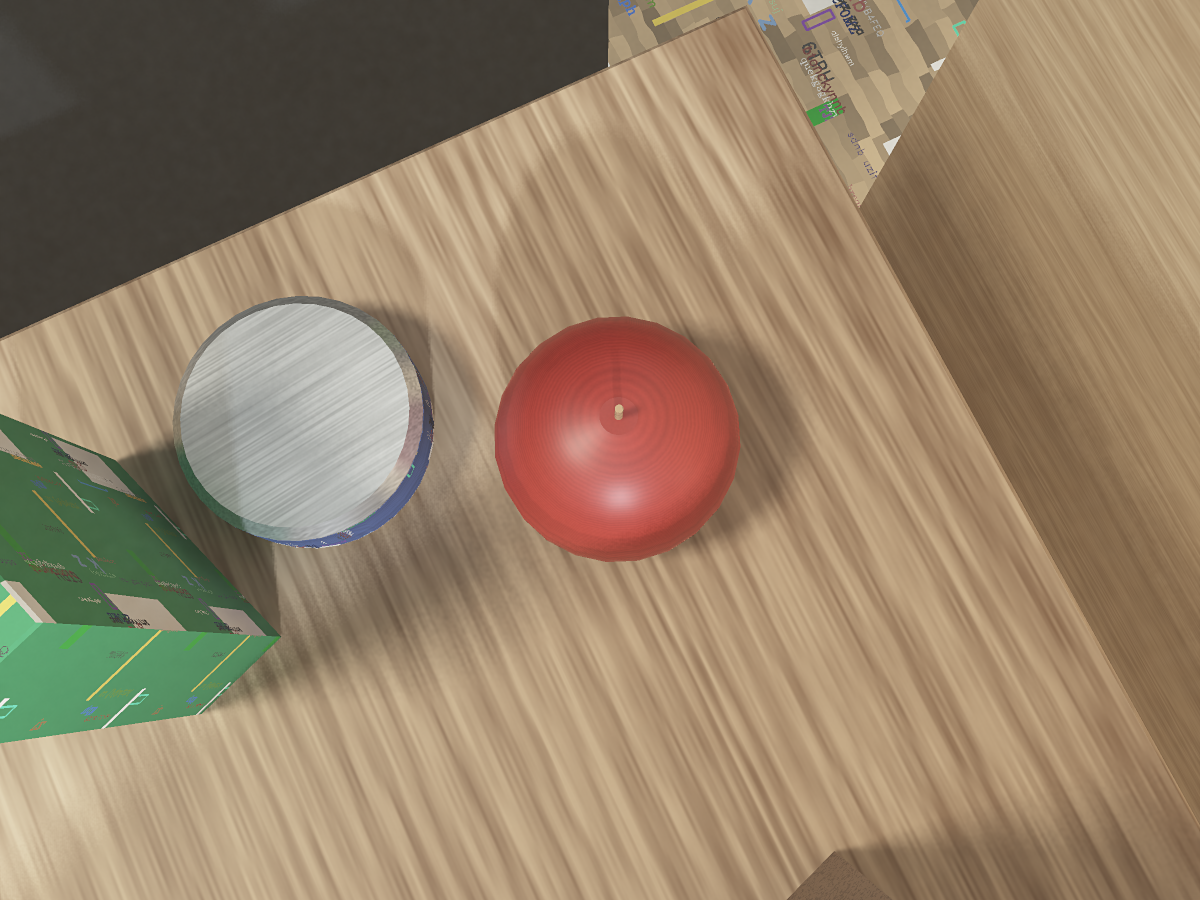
Q: What's the range from the camera to the can seen at <303, 422>, in cm?
A: 38.3 cm
Q: Say how far the can seen at <303, 422> is from pixel <602, 839>. Answer in cm.
A: 17.5 cm
Q: Pixel <713, 510> is how far from the camera, in cm?
A: 36.7 cm
